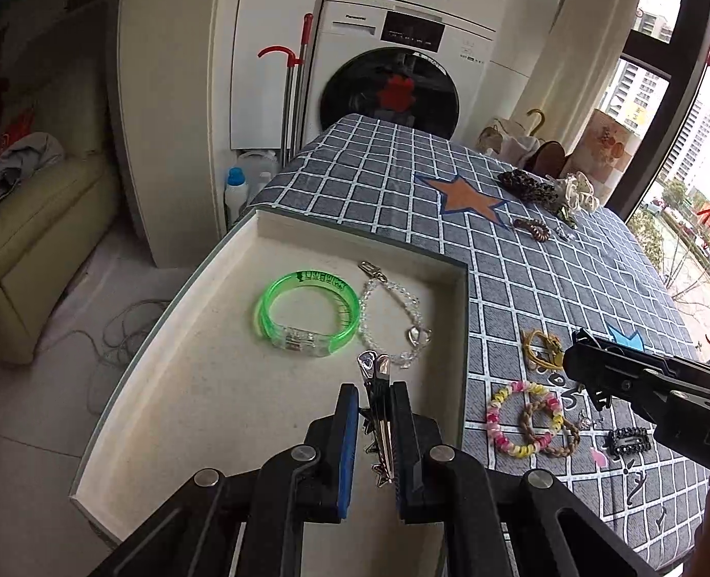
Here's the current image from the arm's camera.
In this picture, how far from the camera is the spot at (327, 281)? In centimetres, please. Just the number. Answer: 26.7
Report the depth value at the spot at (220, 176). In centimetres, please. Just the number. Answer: 88.0
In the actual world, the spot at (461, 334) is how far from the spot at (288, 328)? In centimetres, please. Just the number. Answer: 12.9
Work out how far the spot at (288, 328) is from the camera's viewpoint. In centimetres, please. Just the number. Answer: 22.4
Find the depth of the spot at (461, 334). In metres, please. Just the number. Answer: 0.230
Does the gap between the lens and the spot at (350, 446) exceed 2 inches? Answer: yes
